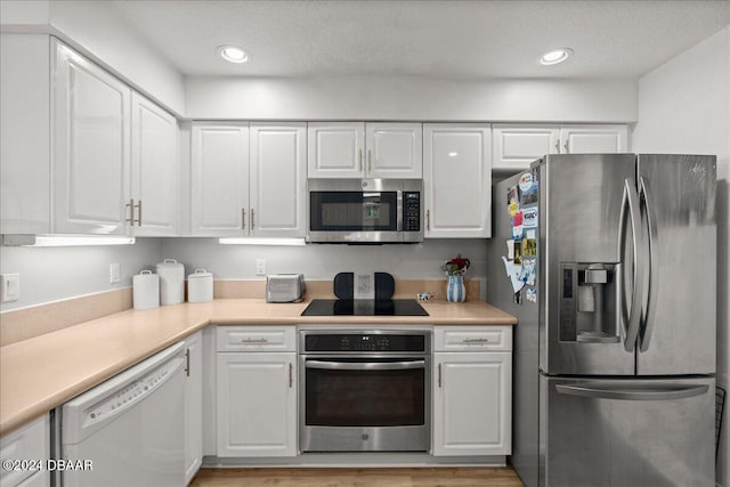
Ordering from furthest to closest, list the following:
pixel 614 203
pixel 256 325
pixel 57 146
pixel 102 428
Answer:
pixel 256 325 > pixel 614 203 > pixel 57 146 > pixel 102 428

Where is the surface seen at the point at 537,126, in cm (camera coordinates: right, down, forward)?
(116, -79, 260)

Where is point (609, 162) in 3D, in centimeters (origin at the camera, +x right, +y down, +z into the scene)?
(114, -38, 180)

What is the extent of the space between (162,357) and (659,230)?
232 cm

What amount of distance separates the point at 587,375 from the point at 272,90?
2.45 meters

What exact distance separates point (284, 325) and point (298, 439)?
26.1 inches

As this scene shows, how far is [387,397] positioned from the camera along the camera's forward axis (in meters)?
2.21

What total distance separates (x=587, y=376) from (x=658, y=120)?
166cm

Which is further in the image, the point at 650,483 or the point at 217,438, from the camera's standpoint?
the point at 217,438

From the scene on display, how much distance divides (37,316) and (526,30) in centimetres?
271

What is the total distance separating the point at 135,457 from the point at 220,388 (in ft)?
2.44

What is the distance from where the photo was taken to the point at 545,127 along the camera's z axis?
2.60 metres

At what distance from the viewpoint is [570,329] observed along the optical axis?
184cm

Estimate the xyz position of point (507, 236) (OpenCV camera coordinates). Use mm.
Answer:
(861, -41, 2342)

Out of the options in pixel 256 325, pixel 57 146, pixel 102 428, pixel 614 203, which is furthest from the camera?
pixel 256 325

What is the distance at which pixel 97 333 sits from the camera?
1.81 metres

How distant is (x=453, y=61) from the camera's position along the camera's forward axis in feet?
7.54

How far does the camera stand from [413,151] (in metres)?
2.56

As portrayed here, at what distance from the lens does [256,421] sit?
7.23ft

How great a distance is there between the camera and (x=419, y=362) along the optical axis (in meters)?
2.20

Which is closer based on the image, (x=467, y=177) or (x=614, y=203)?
(x=614, y=203)

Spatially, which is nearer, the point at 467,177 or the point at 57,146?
the point at 57,146

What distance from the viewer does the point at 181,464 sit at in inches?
74.0
